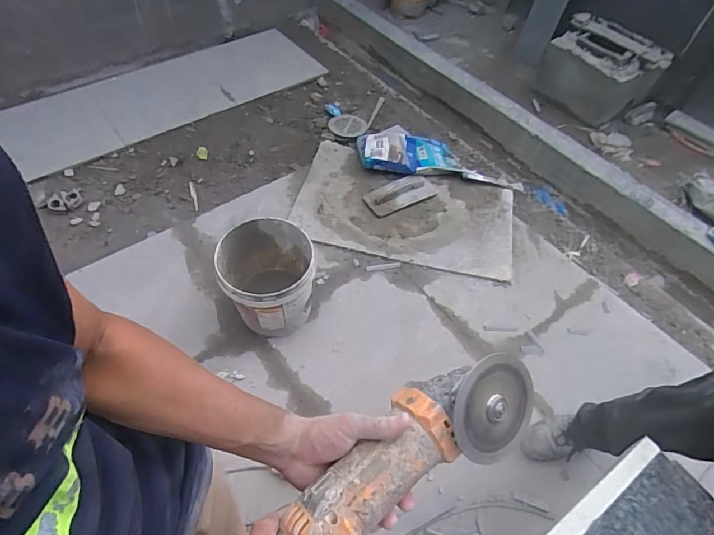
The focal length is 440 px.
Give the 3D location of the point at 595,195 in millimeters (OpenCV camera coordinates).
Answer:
(1006, -306, 1905)

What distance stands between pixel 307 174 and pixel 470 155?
735mm

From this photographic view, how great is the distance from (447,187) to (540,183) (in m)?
0.56

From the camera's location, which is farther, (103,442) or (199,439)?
(199,439)

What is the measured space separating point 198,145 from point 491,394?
2.00 meters

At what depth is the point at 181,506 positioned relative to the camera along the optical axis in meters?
0.47

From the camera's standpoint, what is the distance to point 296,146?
2.00 m

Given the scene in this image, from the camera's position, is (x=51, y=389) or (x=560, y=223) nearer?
(x=51, y=389)

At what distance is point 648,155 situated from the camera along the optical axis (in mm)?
2144

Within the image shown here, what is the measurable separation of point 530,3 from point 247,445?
2.69m

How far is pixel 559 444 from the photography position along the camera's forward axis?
48.56 inches

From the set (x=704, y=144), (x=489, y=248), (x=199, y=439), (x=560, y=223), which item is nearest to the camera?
(x=199, y=439)

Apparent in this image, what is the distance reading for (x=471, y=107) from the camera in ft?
7.00

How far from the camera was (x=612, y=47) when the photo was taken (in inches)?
78.16

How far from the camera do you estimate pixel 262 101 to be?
2.22 metres

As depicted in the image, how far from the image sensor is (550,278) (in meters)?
1.62

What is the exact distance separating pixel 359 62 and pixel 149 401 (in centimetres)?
257.8

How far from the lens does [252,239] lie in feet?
4.65

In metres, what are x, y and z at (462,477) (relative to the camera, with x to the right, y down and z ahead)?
(0.295, 0.591, 1.246)

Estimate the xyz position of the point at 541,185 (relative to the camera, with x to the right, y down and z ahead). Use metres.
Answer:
(0.849, -0.381, 2.068)

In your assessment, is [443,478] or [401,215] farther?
[401,215]

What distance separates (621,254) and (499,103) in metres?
0.85

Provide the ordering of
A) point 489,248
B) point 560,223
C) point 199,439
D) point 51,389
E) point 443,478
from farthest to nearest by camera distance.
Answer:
1. point 560,223
2. point 489,248
3. point 443,478
4. point 199,439
5. point 51,389
